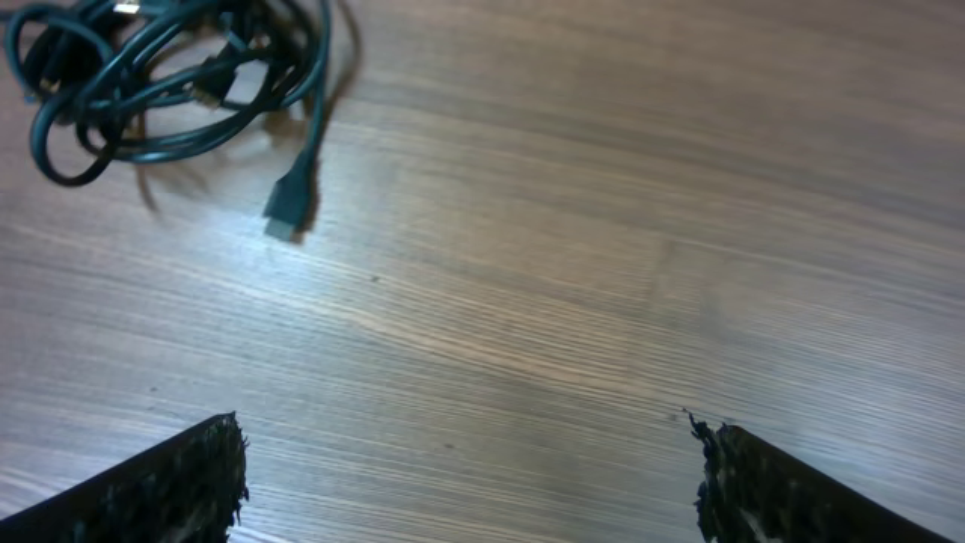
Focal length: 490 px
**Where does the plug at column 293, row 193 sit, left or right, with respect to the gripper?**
left

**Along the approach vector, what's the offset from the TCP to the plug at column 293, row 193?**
19.0 cm

